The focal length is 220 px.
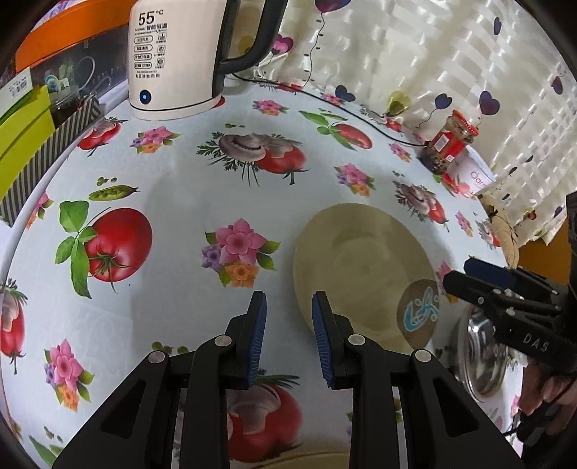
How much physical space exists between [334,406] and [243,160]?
23.6 centimetres

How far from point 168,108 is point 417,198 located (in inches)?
14.31

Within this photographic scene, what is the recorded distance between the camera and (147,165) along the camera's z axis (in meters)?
0.181

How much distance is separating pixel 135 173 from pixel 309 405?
0.249 m

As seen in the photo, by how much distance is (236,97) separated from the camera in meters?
0.290

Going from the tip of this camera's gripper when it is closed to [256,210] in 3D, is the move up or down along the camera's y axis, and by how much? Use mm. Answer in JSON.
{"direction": "up", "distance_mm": 62}

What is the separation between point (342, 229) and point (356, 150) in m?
0.166

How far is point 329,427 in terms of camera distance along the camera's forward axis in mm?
116

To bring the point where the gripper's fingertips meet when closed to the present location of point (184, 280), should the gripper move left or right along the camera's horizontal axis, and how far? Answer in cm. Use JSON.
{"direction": "left", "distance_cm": 7.3}

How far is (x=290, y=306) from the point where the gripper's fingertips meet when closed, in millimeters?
28

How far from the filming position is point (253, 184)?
8.00 inches

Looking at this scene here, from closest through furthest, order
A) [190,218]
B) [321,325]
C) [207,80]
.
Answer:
[321,325] → [190,218] → [207,80]

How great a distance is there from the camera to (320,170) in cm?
24.2

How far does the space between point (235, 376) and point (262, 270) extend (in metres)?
0.103

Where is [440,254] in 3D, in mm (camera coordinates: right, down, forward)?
(198, 16, 237)

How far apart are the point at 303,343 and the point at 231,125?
0.254m

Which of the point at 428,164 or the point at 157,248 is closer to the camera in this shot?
the point at 157,248

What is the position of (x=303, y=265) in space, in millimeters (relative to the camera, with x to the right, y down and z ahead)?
(12, 17, 161)

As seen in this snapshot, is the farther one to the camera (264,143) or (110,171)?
(264,143)

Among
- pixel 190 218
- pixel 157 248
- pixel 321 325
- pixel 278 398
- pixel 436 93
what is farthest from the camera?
pixel 436 93

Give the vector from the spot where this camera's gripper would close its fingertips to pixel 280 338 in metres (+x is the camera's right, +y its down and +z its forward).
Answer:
(-0.004, 0.032, 0.012)

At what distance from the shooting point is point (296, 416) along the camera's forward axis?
0.384ft

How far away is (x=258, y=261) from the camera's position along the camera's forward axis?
0.167 metres

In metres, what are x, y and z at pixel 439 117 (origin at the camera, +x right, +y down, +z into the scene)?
(0.341, -0.279, 0.352)

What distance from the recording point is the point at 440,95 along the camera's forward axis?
0.293 metres

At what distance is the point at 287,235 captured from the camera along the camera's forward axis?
0.186m

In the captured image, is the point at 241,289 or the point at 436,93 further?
the point at 436,93
